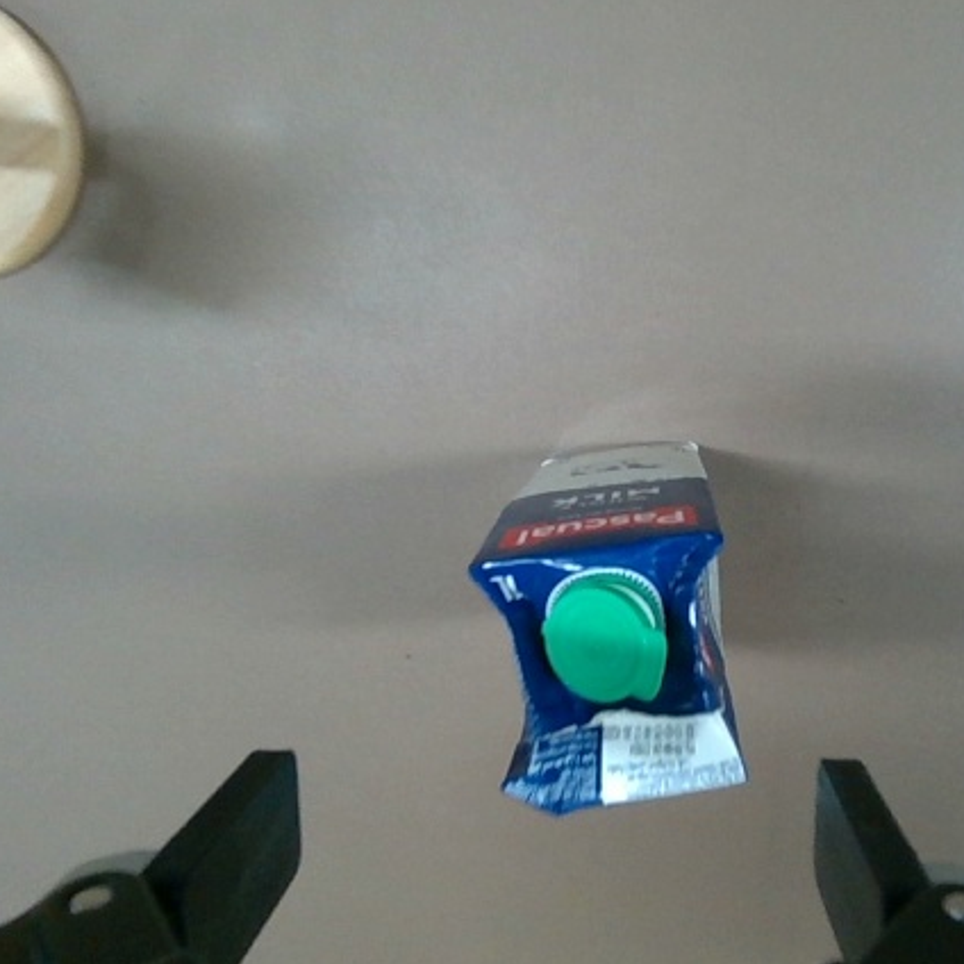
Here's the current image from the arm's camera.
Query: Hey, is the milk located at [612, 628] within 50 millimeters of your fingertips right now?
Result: no
